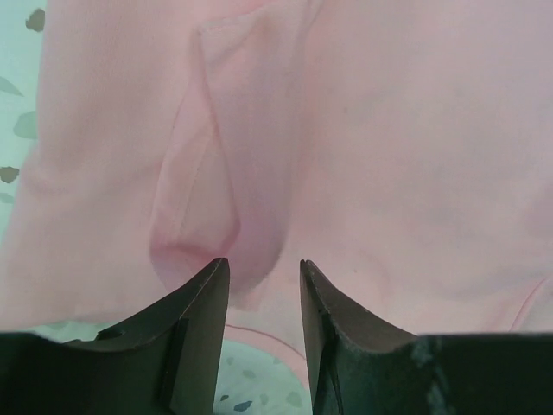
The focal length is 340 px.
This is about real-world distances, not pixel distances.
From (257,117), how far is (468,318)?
0.685 ft

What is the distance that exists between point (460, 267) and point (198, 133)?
187 millimetres

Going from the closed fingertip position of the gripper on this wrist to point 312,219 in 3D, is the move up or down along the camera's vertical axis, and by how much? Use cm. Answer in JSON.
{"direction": "up", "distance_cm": 1.9}

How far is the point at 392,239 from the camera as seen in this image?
211 millimetres

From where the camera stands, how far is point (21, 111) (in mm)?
164

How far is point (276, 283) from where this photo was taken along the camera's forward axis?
0.712 feet

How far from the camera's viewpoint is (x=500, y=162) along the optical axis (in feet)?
0.643

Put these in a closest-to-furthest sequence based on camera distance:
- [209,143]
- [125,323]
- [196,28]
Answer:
[125,323]
[196,28]
[209,143]

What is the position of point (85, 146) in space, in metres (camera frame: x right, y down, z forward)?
(-0.101, -0.033, 0.172)

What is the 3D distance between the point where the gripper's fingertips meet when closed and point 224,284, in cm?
2.3

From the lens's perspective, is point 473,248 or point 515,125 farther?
point 473,248

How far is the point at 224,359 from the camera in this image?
0.240m

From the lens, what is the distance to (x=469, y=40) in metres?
0.168

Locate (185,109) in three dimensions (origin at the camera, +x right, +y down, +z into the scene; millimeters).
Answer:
(-49, -51, 170)

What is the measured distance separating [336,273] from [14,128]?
195 mm

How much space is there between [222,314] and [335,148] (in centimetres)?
10.6

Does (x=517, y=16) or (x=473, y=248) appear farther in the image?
(x=473, y=248)

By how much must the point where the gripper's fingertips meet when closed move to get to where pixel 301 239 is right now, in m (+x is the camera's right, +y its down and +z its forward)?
(0.020, -0.006, 0.058)

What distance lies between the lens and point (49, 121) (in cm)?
16.6

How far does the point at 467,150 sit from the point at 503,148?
0.071 feet

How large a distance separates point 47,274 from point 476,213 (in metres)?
0.265

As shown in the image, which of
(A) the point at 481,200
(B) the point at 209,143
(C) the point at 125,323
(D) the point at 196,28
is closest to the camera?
(C) the point at 125,323

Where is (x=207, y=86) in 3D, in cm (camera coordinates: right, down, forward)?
(-3.6, -6.1, 16.5)

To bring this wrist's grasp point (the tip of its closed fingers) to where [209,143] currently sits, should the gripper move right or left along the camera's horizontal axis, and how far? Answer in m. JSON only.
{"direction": "left", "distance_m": 0.030}

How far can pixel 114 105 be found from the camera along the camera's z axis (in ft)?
0.544

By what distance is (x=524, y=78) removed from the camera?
17.8 cm
